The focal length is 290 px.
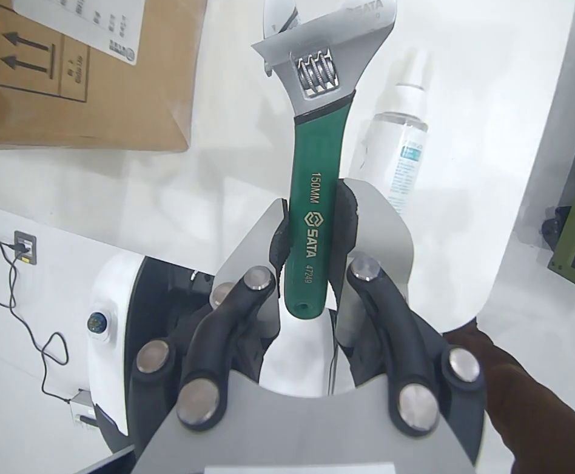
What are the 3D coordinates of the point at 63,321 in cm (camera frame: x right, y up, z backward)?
(-92.1, -34.5, -127.5)

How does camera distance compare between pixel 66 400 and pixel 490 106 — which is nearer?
pixel 490 106

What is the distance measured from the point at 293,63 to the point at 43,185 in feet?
1.119

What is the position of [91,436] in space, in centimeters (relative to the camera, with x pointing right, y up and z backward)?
(-88.4, -89.5, -140.6)

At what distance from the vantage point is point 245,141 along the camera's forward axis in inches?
9.77

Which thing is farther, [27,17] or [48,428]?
[48,428]

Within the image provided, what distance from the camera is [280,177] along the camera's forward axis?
9.68 inches

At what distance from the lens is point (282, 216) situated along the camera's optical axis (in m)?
0.116

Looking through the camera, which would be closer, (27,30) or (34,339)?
(27,30)

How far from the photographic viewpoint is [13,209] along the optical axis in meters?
0.334

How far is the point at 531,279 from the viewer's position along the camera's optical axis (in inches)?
28.75

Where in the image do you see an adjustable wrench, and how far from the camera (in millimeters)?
(327, 47), 90 millimeters

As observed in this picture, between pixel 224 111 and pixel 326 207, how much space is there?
0.177 metres

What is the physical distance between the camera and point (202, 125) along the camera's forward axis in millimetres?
254

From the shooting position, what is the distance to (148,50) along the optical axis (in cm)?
18.5

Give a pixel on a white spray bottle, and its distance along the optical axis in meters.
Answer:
(404, 137), 0.169 meters

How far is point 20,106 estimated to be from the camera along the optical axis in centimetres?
13.2

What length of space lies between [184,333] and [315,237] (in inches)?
2.36
